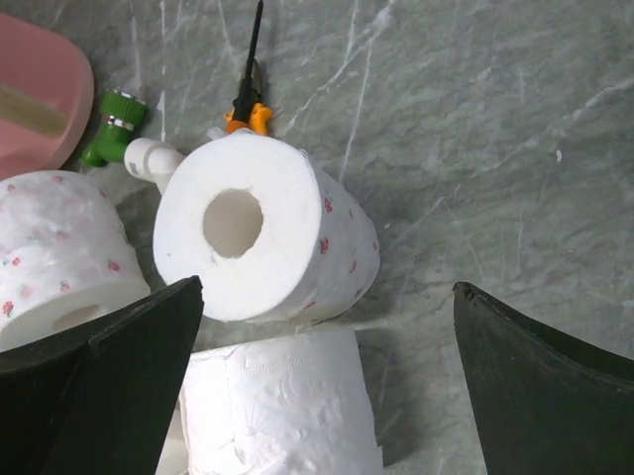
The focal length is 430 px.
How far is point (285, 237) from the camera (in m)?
0.227
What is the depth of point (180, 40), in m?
0.441
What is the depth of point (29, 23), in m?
0.489
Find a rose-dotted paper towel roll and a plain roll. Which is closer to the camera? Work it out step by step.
Rose-dotted paper towel roll: at (53, 252), depth ≈ 31.3 cm
Plain roll: at (275, 403), depth ≈ 22.4 cm
Comparison: 22.4 < 31.3
Closer to the camera: plain roll
